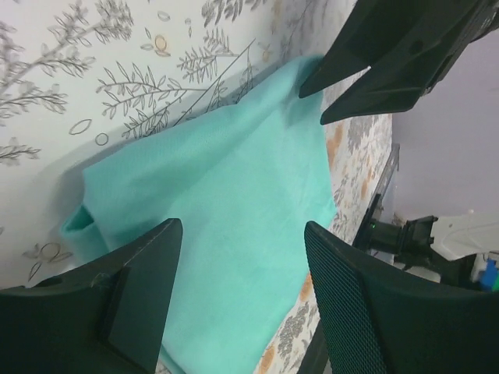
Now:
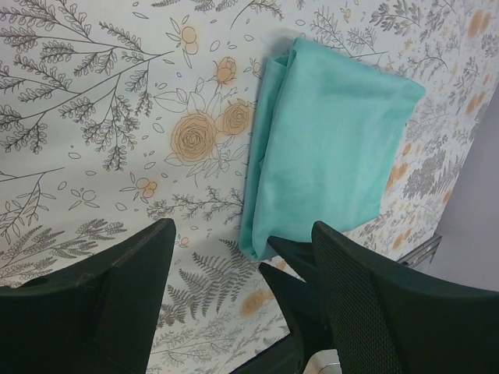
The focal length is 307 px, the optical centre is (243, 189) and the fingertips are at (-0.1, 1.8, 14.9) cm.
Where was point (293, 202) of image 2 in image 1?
[236, 322]
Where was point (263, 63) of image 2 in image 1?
[57, 237]
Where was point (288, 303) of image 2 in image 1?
out of view
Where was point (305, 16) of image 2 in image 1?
[83, 111]
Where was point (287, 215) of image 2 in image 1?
[240, 338]
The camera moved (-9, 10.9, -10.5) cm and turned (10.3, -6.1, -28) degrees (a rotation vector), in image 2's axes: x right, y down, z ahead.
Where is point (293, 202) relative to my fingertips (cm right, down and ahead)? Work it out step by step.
In image 1: (236, 322)
Lens distortion: small
Corrected for the turn = (236, 322) rotated by (-10.3, 6.1, 28) degrees = (187, 377)
Disparity in y = 377 - 202 = 175 px
Pixels from centre = 377 - 189 = 188 px
Depth = (focal length * move down - pixels from centre * move ahead) / disparity = (307 * 10.9 - 188 * (-10.5)) / 175 = (3346.3 - (-1974)) / 175 = 5320.3 / 175 = 30.4 cm
Right of the camera = (x - centre x) * depth / focal length = (293 - 243) * 30.4 / 307 = 5.0 cm
Down from the camera = (y - centre y) * depth / focal length = (202 - 189) * 30.4 / 307 = 1.3 cm
Offset = (right, down, depth) - fingertips = (5.0, 1.3, 30.4) - (-0.1, 1.8, 14.9) = (5.1, -0.5, 15.5) cm
Is that point where the fingertips would close? no
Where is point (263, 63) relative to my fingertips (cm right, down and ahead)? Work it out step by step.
In image 1: (57, 237)
Lens distortion: small
Corrected for the turn = (57, 237) rotated by (-10.3, 6.1, 28) degrees = (82, 205)
Disparity in x = 82 - 263 = -181 px
Pixels from centre = 82 - 243 = -161 px
Depth = (focal length * move right - pixels from centre * move ahead) / disparity = (307 * (-9) - (-161) * (-10.5)) / (-181) = (-2763 - 1690.5) / (-181) = -4453.5 / (-181) = 24.6 cm
Right of the camera = (x - centre x) * depth / focal length = (263 - 243) * 24.6 / 307 = 1.6 cm
Down from the camera = (y - centre y) * depth / focal length = (63 - 189) * 24.6 / 307 = -10.1 cm
Offset = (right, down, depth) - fingertips = (1.6, -10.1, 24.6) - (-0.1, 1.8, 14.9) = (1.7, -11.9, 9.7) cm
Is that point where the fingertips would close? no
